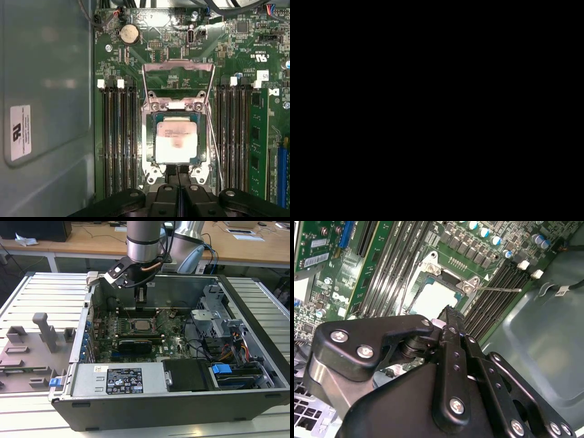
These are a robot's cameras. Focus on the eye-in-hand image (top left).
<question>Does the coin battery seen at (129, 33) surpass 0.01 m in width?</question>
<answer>yes</answer>
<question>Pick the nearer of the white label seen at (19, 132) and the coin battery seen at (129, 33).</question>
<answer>The white label sits closer.</answer>
